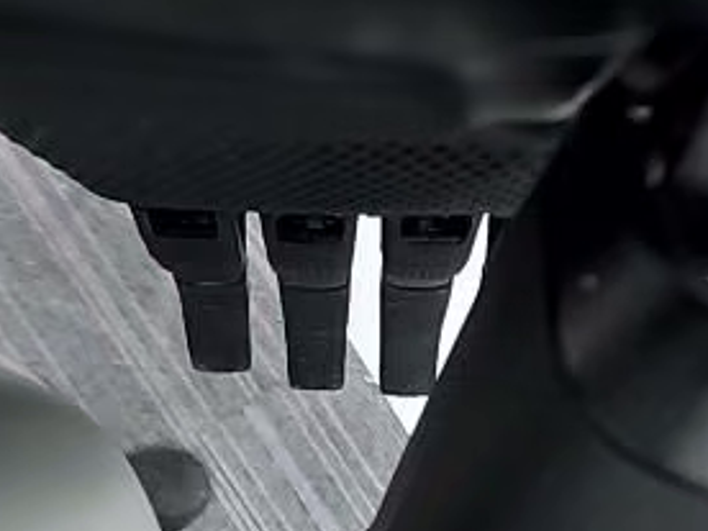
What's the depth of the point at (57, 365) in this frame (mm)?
576 mm.

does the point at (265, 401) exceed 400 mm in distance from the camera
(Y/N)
Y.

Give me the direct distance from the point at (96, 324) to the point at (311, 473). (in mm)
203 mm.

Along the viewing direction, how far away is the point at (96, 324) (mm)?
593 mm.

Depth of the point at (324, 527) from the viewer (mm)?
589 mm.

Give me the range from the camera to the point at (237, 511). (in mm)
576 mm.

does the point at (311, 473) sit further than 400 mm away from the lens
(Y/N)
Y.

